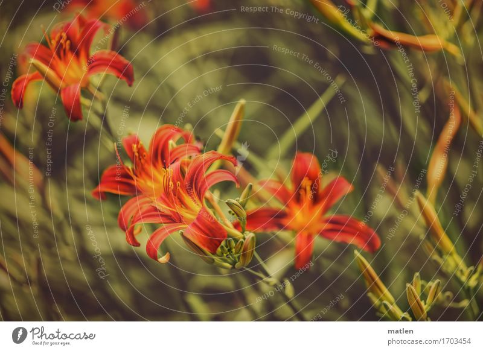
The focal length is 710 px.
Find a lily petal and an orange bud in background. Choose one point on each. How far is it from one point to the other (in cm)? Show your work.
Lily petal: pixel (350, 232), depth ≈ 60.9 cm
Orange bud in background: pixel (442, 154), depth ≈ 61.3 cm
Gap across the image ≈ 10.5 cm
Depth gap = 61.3 − 60.9 = 0.4 cm
Straight-line distance = √(gap across the image² + depth gap²) = √(10.5² + 0.4²) = 10.5 cm
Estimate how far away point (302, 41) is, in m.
0.60
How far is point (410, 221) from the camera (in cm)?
61.3
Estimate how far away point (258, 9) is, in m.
0.60
